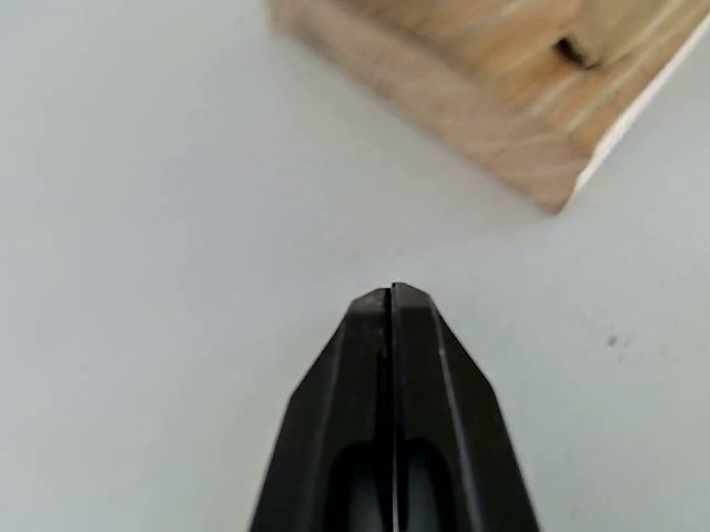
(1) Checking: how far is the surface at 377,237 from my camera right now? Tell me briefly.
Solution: Maybe 0.110 m.
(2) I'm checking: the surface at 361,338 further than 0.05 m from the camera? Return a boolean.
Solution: True
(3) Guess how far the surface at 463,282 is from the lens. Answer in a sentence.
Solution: The depth is 0.102 m.
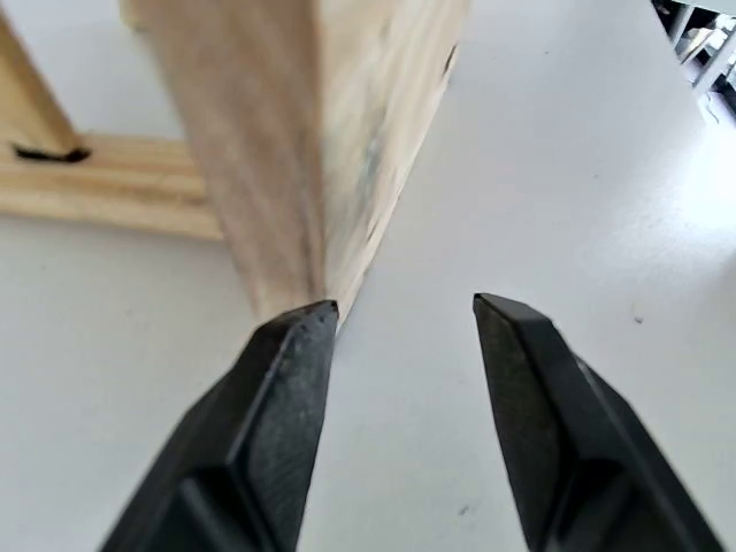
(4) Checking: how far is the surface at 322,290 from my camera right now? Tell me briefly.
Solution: Maybe 0.108 m.
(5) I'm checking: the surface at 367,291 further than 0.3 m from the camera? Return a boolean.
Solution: False
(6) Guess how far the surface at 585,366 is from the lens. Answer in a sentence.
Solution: The depth is 0.063 m.
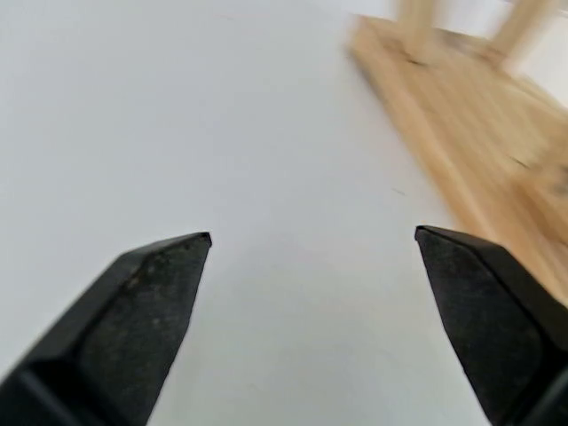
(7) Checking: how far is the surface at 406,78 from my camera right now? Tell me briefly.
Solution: Maybe 0.194 m.
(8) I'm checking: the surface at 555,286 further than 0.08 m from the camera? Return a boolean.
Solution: True
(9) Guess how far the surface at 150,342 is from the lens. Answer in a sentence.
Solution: The depth is 0.066 m.
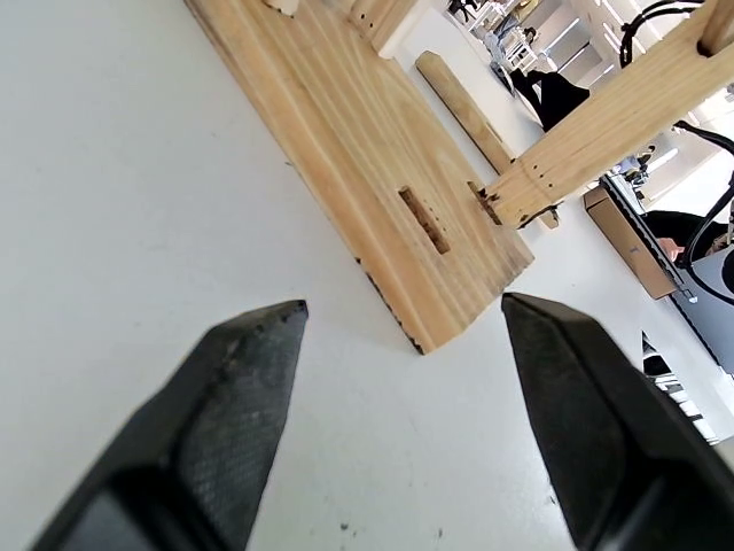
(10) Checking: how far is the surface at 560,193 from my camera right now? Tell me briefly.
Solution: Maybe 0.260 m.
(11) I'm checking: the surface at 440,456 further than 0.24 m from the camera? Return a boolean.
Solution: False
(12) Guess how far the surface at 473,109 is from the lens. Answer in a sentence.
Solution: The depth is 0.377 m.
